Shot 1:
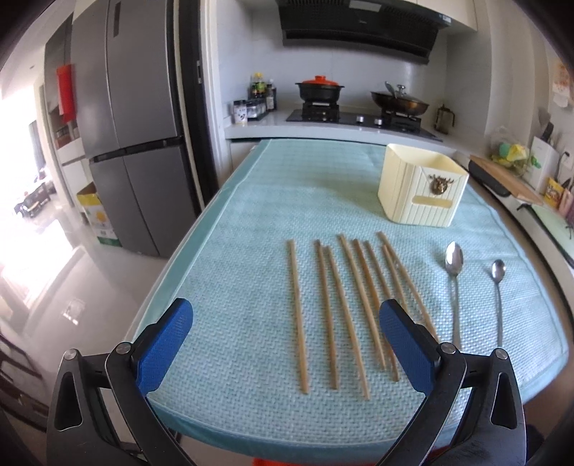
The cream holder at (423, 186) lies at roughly 12.9 inches from the camera.
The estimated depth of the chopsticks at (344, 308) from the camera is 9.9 inches.
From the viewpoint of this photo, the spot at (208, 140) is 31.0 inches away.
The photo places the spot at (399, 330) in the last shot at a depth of 3.3 inches.
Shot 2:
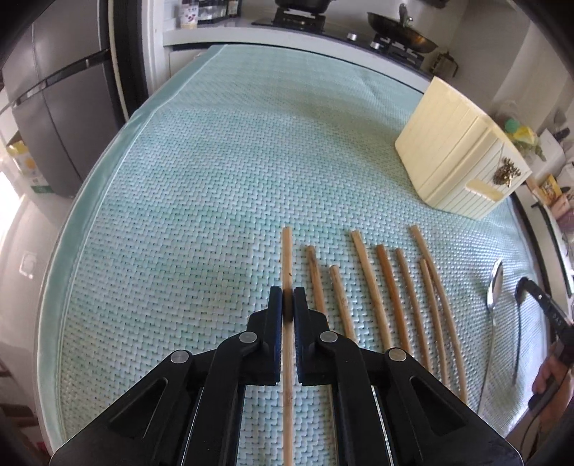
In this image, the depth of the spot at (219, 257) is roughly 5.7 inches.
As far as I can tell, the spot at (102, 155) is 6.8 inches from the camera.
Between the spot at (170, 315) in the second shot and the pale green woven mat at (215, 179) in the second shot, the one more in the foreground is the spot at (170, 315) in the second shot.
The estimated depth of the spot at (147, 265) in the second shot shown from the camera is 5.2 inches.
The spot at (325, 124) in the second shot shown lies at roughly 10.0 inches from the camera.
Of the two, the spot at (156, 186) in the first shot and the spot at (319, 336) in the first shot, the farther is the spot at (156, 186) in the first shot.
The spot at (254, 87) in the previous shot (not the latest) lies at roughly 40.0 inches from the camera.
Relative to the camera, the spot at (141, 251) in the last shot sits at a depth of 5.3 inches.
